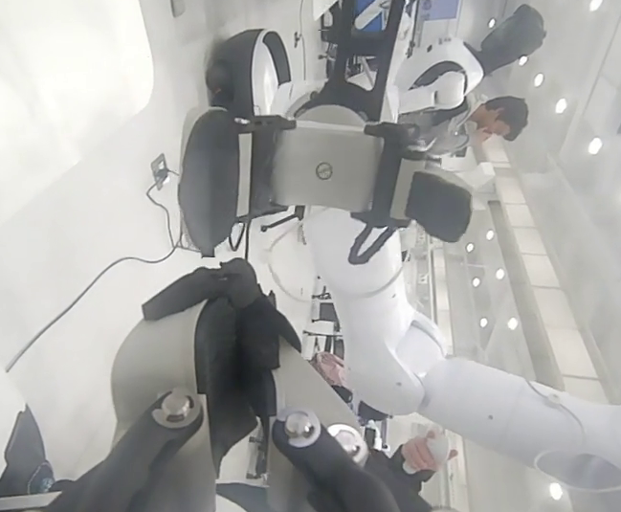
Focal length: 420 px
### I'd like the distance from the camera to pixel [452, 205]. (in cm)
around 20.6 cm

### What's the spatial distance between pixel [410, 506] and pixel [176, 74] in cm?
around 216.6 cm

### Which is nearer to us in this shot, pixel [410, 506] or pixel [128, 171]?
pixel [410, 506]

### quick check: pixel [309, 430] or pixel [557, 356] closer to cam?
pixel [309, 430]

